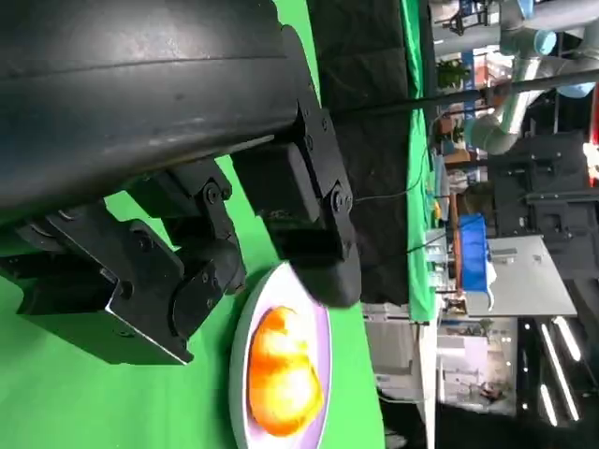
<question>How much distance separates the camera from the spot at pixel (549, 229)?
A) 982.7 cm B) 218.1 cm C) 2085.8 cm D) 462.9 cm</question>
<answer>B)</answer>
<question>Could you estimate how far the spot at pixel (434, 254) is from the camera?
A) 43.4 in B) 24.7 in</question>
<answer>A)</answer>
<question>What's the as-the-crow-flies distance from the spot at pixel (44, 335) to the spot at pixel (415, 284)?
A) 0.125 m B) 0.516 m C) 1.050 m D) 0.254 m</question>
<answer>C)</answer>
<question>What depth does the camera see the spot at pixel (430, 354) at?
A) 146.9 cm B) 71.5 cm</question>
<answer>A)</answer>
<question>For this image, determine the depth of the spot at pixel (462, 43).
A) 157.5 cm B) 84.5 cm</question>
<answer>A)</answer>
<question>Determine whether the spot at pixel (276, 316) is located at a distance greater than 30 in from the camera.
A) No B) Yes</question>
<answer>A)</answer>
